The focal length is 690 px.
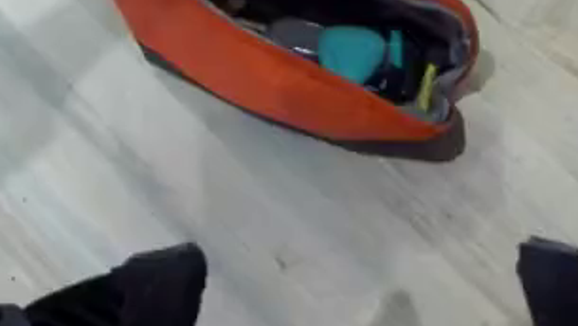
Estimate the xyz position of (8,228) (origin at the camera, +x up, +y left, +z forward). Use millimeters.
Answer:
(-47, 198, 513)

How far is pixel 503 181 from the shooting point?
1.370 ft

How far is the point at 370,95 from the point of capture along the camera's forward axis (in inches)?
14.42

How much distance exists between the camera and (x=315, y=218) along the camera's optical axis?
0.449m

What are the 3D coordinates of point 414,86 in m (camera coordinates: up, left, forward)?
(0.047, -0.078, 0.427)

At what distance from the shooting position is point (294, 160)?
0.459 metres

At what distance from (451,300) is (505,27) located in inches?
6.88

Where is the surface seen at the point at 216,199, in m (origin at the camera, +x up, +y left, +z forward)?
(-0.025, 0.047, 0.471)

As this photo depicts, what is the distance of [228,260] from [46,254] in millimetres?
135

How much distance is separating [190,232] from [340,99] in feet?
0.516

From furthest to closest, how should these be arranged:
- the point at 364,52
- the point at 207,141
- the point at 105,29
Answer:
the point at 105,29 > the point at 207,141 > the point at 364,52

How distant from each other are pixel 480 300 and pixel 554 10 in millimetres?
186

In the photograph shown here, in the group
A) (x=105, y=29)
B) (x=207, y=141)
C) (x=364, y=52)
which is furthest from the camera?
(x=105, y=29)

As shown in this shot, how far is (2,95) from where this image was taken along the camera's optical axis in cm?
53.2

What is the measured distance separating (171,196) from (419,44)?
19.4cm

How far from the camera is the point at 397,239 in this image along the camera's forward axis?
0.431m

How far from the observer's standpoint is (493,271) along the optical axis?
410 mm

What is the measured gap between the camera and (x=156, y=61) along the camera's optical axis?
1.623 ft

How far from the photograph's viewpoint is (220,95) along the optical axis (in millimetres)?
452

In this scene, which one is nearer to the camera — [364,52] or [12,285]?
[364,52]

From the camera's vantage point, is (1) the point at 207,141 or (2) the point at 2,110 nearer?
(1) the point at 207,141

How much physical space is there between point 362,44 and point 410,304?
0.536 ft
